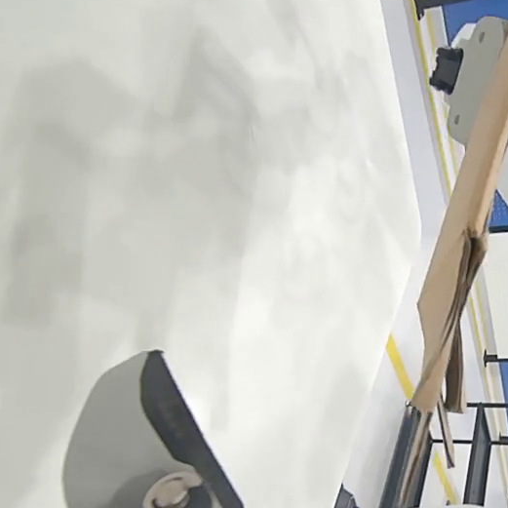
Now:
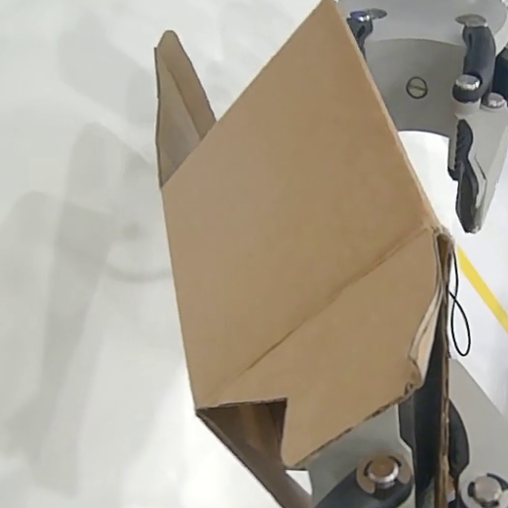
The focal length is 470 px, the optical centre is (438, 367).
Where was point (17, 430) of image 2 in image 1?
[9, 381]
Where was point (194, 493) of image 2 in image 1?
hidden
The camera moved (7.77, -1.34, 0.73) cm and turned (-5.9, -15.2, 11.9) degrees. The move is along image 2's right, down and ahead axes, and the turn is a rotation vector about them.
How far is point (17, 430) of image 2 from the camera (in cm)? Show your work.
In image 1: (9, 381)
Lens distortion: too large to triangulate
Depth ≈ 19.8 cm
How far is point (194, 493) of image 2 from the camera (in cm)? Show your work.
In image 1: hidden, so can't triangulate
Depth ≈ 26.7 cm
